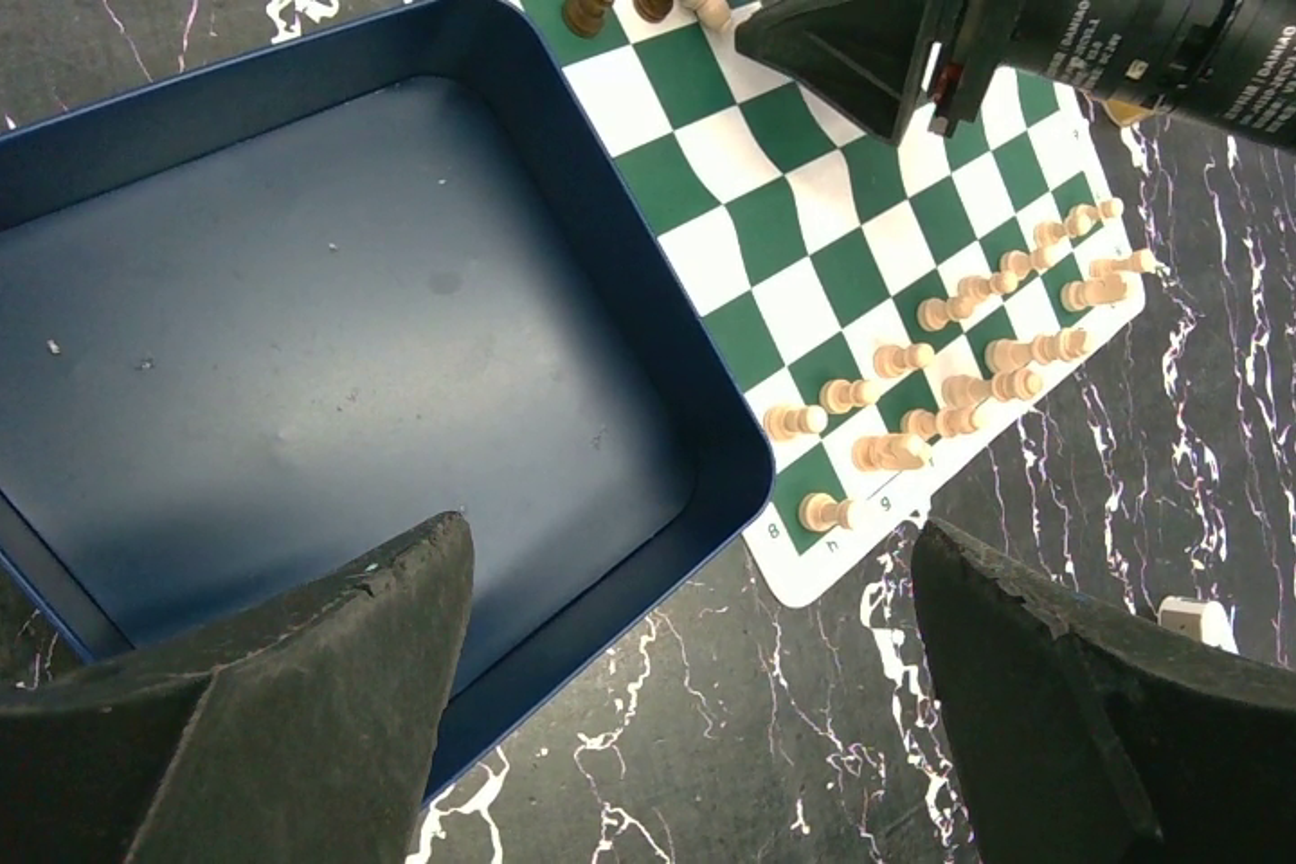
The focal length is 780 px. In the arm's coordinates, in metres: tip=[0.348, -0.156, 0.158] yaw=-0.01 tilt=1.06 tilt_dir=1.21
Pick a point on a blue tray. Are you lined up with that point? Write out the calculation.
Blue tray: at (326, 324)
Where the gripper would land if it went straight down: (480, 520)
Error right in the picture: about -0.052 m
Error up in the picture: about 0.062 m
Picture right, in the arm's axes = (cos(yaw), sin(yaw)) = (cos(-0.01), sin(-0.01)) = (1.000, -0.010)
Picture up, in the arm's axes = (-sin(yaw), cos(yaw)) = (0.010, 1.000)
Move = error right * picture right + error up * picture up = -0.052 * (1.000, -0.010) + 0.062 * (0.010, 1.000) = (-0.051, 0.063) m
Target = tip + move = (0.348, -0.156) + (-0.051, 0.063) = (0.297, -0.093) m
Distance to move = sqrt((-0.051)^2 + 0.063^2) = 0.081 m
Lined up (within 0.02 m)? 0.081 >= 0.02, so no
